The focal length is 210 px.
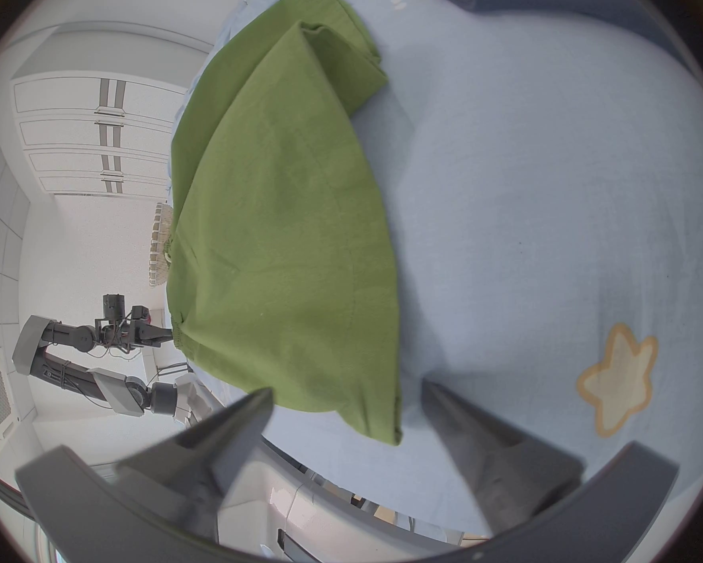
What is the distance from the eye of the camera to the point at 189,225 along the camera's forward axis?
0.198 meters

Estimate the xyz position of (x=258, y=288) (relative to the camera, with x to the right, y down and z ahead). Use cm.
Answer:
(-6.7, 0.5, 13.9)

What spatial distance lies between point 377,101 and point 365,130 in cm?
1.9

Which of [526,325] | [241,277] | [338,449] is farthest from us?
[241,277]

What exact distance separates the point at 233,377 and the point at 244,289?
99mm

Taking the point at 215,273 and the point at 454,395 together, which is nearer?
the point at 454,395

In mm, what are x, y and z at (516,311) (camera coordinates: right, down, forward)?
(55, 10, 57)

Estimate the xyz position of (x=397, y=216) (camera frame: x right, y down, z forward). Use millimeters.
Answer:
(20, -27, 84)

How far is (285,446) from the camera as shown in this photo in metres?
0.144

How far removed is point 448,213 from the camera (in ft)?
0.233

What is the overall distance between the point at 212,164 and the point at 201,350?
219mm

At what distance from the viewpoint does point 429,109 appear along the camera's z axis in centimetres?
7.1

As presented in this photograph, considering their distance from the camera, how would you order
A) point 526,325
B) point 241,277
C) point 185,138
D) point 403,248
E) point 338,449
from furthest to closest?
point 185,138 > point 241,277 > point 338,449 > point 403,248 > point 526,325

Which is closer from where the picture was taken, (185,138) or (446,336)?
(446,336)

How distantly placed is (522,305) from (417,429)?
0.221ft

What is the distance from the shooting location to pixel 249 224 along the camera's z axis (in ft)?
0.434

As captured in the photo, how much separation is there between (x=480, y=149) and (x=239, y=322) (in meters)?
0.188

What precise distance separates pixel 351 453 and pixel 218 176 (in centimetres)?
22.3

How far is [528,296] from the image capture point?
0.055 meters

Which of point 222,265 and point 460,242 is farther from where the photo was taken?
point 222,265

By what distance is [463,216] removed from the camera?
0.222ft

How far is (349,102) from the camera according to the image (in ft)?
0.279

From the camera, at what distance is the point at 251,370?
0.507ft
